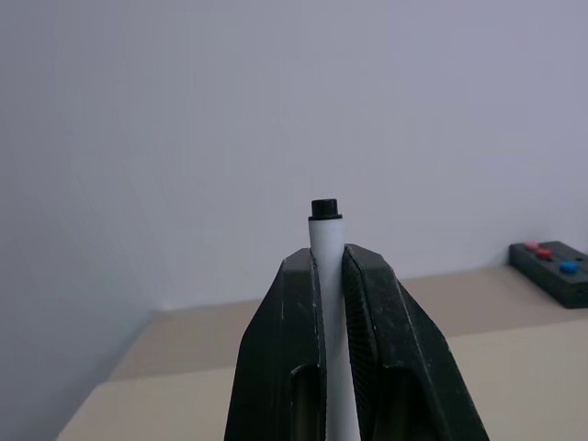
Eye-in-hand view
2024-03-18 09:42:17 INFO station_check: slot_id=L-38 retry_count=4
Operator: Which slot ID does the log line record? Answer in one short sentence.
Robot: The log line records slot ID L-38.
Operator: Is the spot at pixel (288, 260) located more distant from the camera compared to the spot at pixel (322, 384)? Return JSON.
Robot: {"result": true}
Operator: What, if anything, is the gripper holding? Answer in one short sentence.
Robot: The gripper is holding a white stick-like object with a black tip, which looks like a marker.
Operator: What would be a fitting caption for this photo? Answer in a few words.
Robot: Robot gripper holding a white marker upright
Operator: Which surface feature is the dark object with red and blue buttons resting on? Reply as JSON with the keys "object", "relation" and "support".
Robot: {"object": "dark object with red and blue buttons", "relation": "on", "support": "beige tabletop"}
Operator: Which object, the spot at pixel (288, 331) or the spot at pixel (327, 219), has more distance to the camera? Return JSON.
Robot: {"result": "spot at pixel (327, 219)"}
